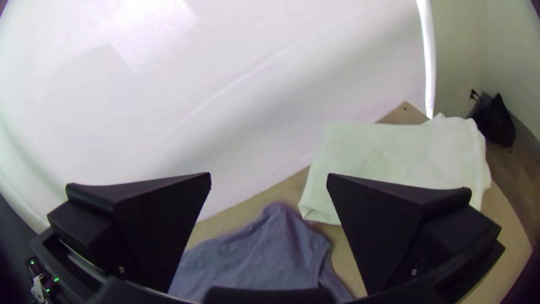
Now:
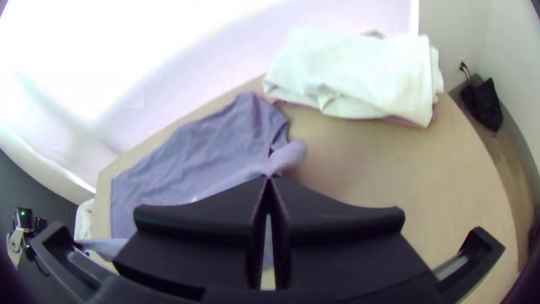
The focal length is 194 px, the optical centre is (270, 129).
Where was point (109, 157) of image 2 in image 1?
hidden
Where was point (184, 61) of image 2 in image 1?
[193, 164]
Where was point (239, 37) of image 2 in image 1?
[255, 134]
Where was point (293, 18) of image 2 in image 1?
[315, 103]
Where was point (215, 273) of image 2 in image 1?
on the gripper
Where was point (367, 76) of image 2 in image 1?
hidden
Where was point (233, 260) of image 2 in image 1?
on the gripper
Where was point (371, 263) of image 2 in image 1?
on the gripper
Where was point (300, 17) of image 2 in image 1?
[322, 100]
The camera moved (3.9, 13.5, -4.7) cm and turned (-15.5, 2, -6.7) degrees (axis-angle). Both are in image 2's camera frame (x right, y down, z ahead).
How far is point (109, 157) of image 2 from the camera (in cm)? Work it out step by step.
In image 1: hidden, so can't triangulate
Depth by eye ≈ 67.7 cm
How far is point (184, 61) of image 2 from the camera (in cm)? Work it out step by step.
In image 1: (193, 164)
Lens distortion: too large to triangulate
Depth by eye ≈ 47.8 cm
